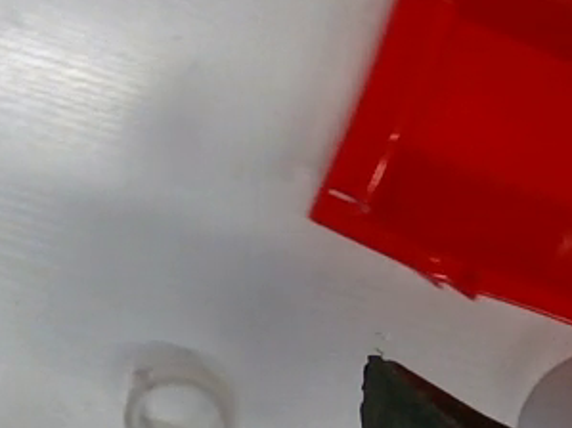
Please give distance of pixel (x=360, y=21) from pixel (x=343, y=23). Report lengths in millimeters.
8 mm
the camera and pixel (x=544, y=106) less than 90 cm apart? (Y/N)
Y
